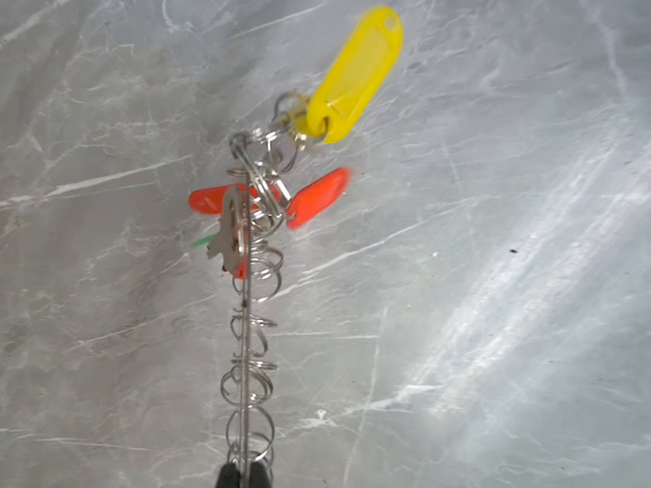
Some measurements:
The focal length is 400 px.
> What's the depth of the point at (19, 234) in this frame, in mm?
Around 298 mm.
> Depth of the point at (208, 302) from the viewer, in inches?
Around 11.7 in.
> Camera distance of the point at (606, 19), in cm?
Around 26.2 cm.
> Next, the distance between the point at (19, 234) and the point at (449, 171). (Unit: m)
Around 0.341 m.
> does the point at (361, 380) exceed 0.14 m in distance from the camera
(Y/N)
Y.
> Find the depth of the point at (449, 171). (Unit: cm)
Around 27.7 cm.
